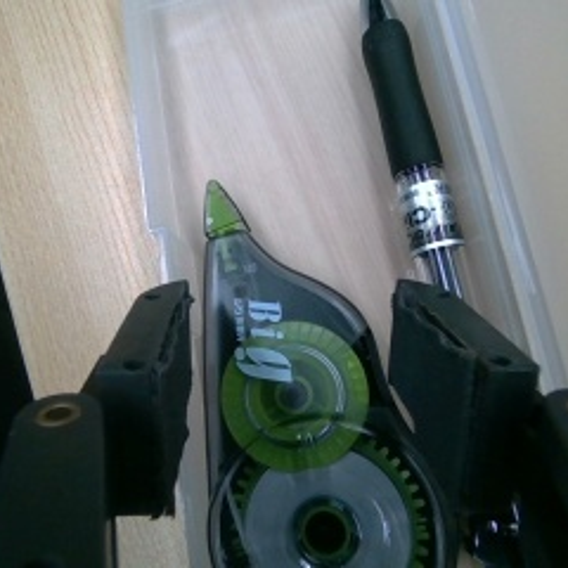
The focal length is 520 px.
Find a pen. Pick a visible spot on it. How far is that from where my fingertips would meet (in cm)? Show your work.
Where the fingertips would meet: pixel (288, 323), depth ≈ 11.2 cm
Pen: pixel (427, 209), depth ≈ 11.5 cm
Forward = object depth - fingertip depth = 11.5 - 11.2 = 0.3 cm
Right of the fingertips ≈ 3.1 cm
Down from the fingertips ≈ -2.5 cm
Total distance = √(forward² + right² + down²) = √(0.3² + 3.1² + (-2.5)²) = 4.0 cm
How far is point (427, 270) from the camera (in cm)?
11.7
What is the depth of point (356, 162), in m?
0.129
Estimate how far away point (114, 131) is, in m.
0.142
